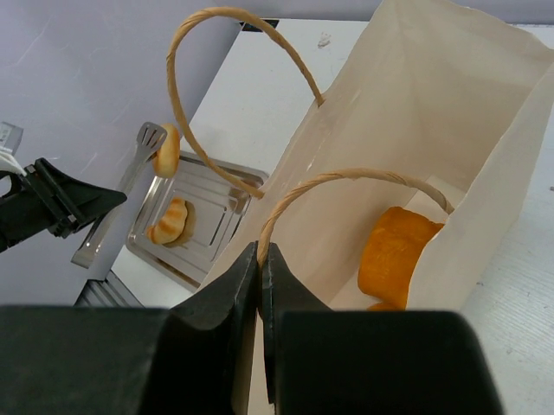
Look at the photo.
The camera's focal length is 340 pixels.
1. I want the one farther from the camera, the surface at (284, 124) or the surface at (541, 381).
surface at (284, 124)
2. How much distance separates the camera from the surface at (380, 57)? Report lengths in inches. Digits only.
9.8
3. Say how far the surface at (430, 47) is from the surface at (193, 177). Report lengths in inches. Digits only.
23.3
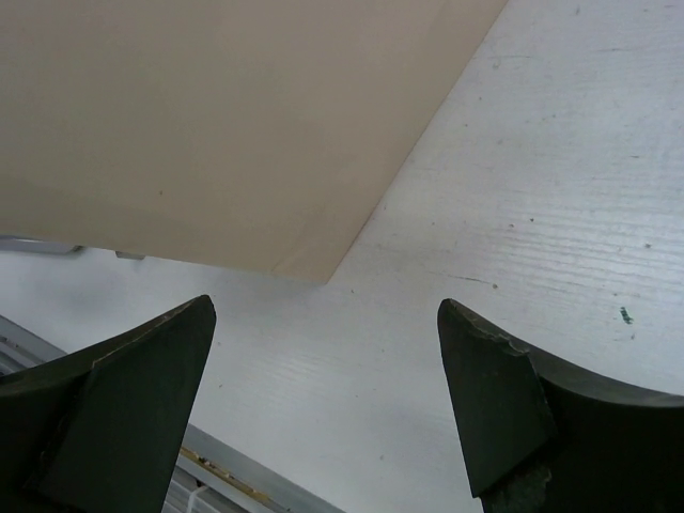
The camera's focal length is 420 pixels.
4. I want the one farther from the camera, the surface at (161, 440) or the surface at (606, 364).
surface at (606, 364)
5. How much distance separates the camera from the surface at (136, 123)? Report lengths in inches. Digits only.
5.1
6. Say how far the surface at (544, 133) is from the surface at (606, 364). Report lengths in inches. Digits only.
4.9
